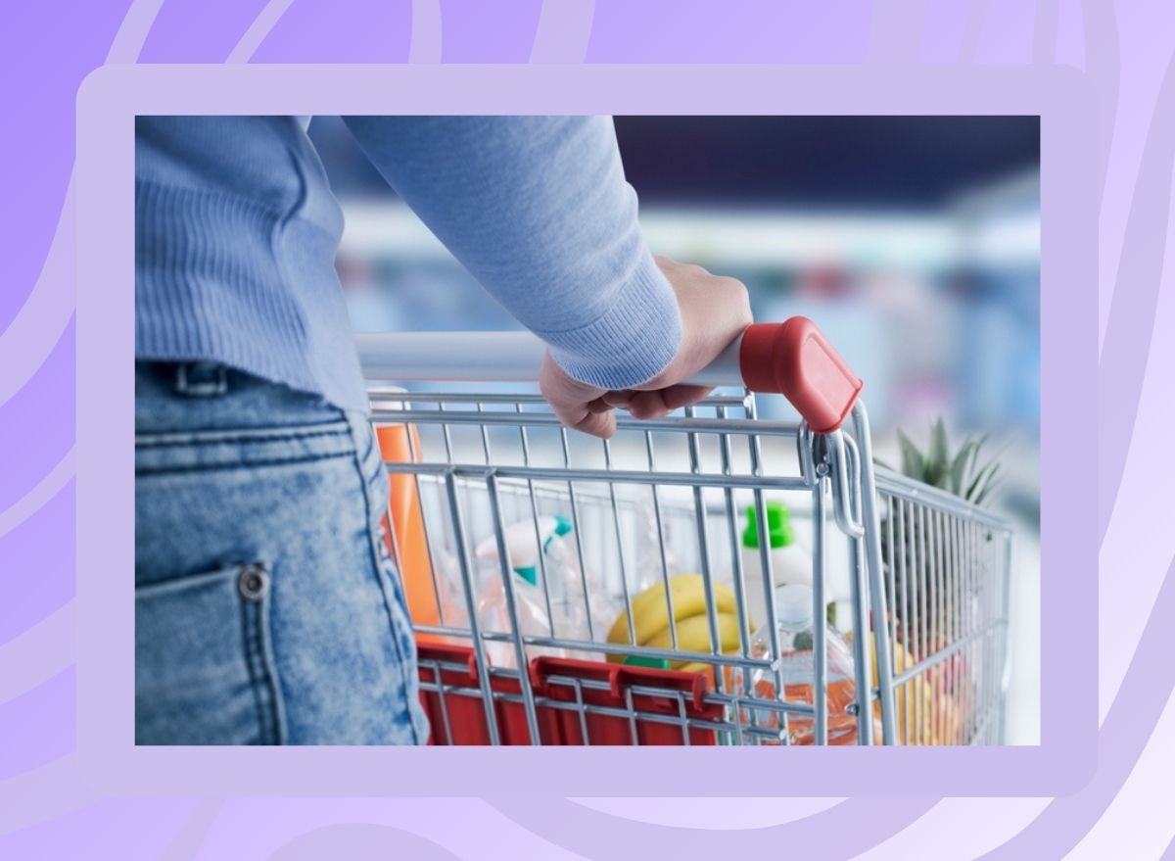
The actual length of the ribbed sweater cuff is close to 10 centimeters.
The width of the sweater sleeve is 13 centimeters.
